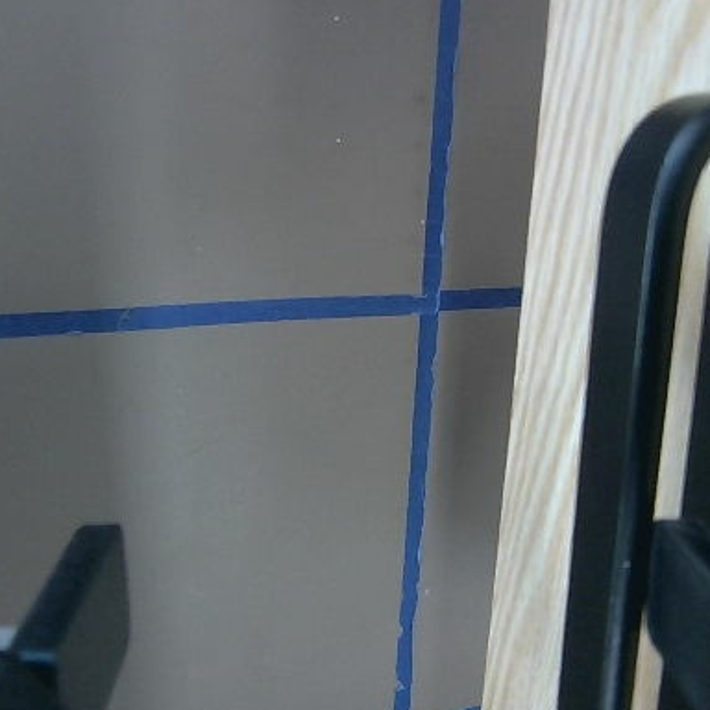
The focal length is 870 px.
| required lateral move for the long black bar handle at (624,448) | right |
